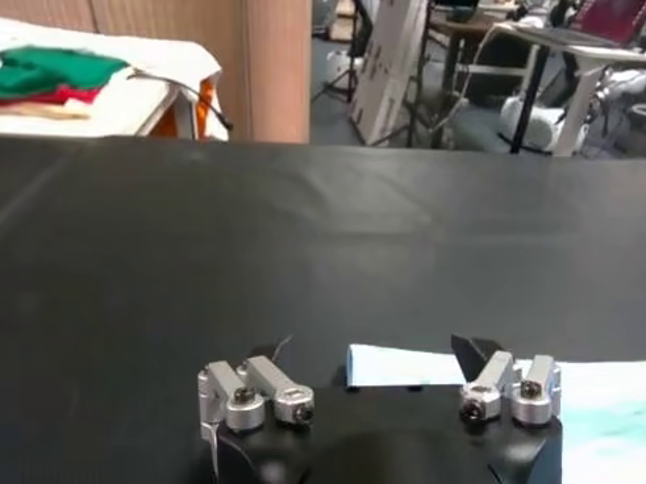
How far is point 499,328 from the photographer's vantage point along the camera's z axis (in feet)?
0.932

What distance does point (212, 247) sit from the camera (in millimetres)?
344

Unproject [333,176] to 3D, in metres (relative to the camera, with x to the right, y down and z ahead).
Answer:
(0.012, -0.068, 0.455)

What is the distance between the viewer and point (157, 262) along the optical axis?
12.84 inches

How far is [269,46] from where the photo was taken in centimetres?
152.6

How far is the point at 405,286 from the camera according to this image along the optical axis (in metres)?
0.316

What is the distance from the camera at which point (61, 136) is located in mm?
501

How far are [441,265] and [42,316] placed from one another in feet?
0.904

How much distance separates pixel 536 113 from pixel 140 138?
2.687m

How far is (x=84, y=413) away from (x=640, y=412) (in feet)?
0.951

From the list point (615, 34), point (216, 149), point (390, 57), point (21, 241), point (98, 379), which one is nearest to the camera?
point (98, 379)

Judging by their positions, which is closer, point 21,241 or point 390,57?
point 21,241

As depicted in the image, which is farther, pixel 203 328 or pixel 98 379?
pixel 203 328

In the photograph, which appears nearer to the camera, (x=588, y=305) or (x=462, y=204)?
(x=588, y=305)

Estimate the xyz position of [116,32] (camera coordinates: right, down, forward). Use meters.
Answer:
(-0.679, -0.693, 1.479)

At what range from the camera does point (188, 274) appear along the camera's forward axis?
1.042 feet

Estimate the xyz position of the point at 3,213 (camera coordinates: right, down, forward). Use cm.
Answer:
(-25.9, -2.3, 37.0)

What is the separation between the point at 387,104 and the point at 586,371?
238.6cm

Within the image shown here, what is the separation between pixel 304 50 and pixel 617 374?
1.290m

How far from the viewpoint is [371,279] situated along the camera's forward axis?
1.052ft

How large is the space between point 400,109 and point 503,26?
78.4 centimetres

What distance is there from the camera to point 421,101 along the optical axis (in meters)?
2.333

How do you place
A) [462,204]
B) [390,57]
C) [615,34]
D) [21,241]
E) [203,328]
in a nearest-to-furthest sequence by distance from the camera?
[203,328], [21,241], [462,204], [615,34], [390,57]
